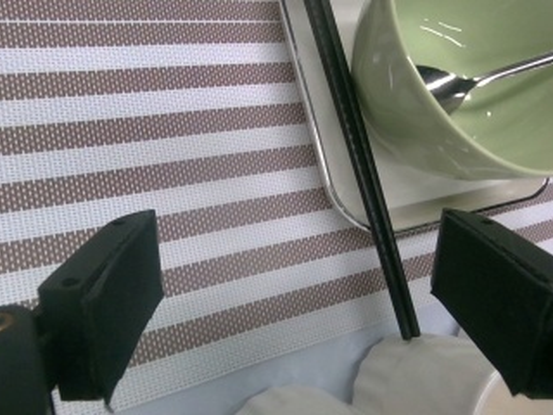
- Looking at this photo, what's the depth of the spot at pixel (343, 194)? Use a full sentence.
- By my estimate, the spot at pixel (343, 194) is 0.182 metres from the camera.
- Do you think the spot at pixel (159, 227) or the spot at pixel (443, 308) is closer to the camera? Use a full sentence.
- From the camera's viewpoint, the closer of the spot at pixel (159, 227) and the spot at pixel (443, 308) is the spot at pixel (159, 227).
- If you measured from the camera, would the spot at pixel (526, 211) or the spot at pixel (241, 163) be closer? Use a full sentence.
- Between the spot at pixel (526, 211) and the spot at pixel (241, 163), the one closer to the camera is the spot at pixel (241, 163).
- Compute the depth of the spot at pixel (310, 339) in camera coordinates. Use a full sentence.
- In this image, the depth of the spot at pixel (310, 339) is roughly 0.172 metres.
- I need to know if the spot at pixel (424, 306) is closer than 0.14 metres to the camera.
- no
